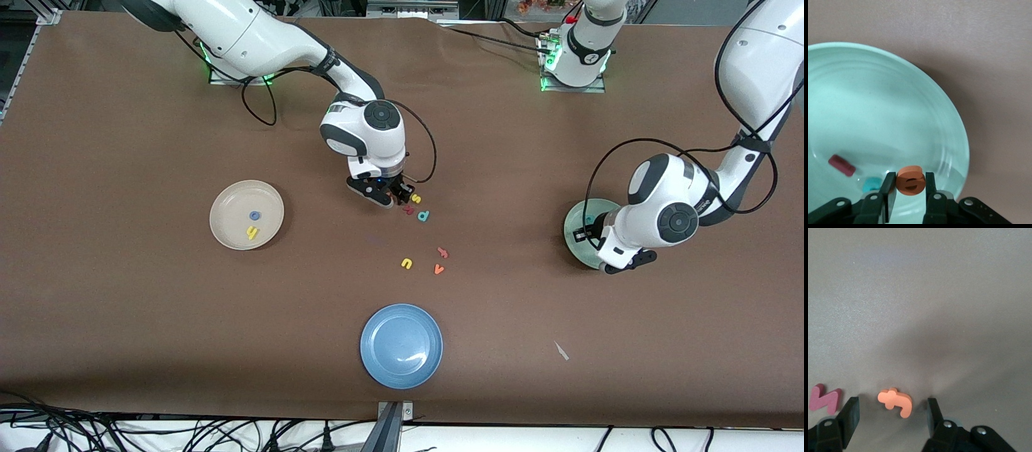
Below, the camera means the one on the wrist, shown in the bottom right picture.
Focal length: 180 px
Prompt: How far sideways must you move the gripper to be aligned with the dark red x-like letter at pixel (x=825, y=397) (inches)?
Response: 2.3 in to the left.

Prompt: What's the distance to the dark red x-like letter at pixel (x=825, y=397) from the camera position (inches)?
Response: 6.1 in.

